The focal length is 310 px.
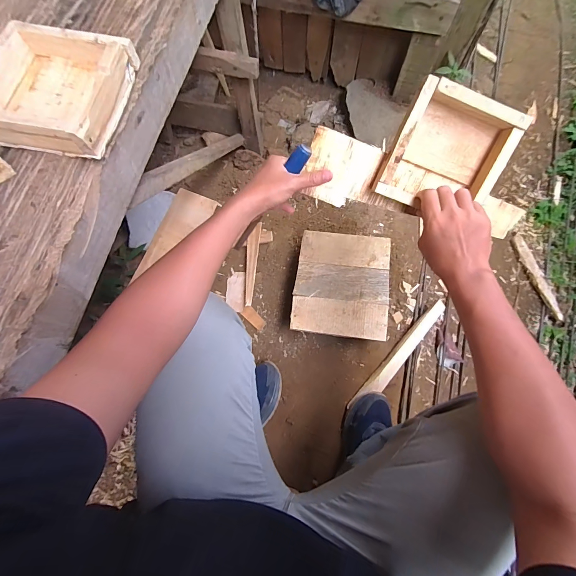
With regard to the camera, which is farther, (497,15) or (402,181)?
(497,15)

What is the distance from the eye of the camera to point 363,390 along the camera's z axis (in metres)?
0.78

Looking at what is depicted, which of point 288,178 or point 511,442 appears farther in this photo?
point 288,178

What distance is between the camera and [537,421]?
0.938 feet

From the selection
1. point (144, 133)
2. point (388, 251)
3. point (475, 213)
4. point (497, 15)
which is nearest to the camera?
point (475, 213)

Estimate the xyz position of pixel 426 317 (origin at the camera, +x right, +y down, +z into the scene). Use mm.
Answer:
(377, 81, 835)

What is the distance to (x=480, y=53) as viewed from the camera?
124.5 centimetres

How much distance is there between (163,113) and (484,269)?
50.8cm

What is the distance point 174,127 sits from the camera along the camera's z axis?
1.11m

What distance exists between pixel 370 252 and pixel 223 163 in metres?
0.63

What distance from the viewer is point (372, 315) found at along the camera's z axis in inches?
29.33

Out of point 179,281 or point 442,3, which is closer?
point 179,281

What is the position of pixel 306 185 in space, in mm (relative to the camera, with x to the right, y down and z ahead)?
(27, -147, 441)

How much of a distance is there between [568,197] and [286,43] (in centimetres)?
113.4

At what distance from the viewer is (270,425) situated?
753 millimetres

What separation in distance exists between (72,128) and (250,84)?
686 mm

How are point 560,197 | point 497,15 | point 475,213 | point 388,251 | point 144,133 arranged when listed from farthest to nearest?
point 497,15
point 560,197
point 388,251
point 144,133
point 475,213

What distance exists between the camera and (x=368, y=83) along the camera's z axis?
1.14 metres

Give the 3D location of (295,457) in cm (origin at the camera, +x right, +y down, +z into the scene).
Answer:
(1.8, 39.9, 72.6)

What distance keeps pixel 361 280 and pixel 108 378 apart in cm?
60.2

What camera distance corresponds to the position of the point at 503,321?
1.136ft

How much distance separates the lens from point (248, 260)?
3.058 ft

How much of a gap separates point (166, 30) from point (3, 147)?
0.884ft
